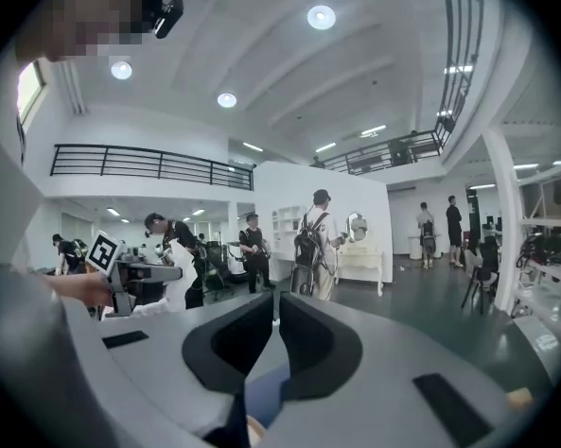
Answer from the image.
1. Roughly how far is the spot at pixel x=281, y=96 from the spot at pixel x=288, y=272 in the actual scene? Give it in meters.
6.113
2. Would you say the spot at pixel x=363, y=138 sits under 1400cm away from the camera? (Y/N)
Y
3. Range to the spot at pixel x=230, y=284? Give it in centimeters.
342.3
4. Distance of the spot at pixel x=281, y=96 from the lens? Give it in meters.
4.210
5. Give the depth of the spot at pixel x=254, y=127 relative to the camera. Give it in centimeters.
532.6
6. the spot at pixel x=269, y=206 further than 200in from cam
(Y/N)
N
